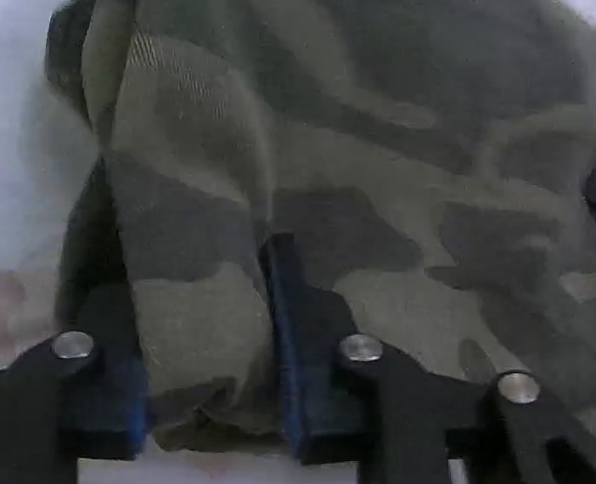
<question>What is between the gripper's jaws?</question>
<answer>A fold of camouflage fabric is between the jaws.</answer>
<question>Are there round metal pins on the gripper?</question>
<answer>Yes, there are.</answer>
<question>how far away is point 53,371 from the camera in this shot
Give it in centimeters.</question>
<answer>7.3 cm</answer>
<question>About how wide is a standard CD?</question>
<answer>A standard CD is about 12 centimetres across.</answer>
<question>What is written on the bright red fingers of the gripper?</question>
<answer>The gripper's fingers are black with some blue, not bright red, and no writing can be seen on them.</answer>
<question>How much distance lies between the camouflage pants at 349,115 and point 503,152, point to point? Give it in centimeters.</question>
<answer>6.7 cm</answer>
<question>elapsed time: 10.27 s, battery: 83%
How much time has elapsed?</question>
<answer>The elapsed time is 10.27 s.</answer>
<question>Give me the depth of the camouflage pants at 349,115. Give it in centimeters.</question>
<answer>15.1 cm</answer>
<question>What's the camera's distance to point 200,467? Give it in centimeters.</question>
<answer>17.0 cm</answer>
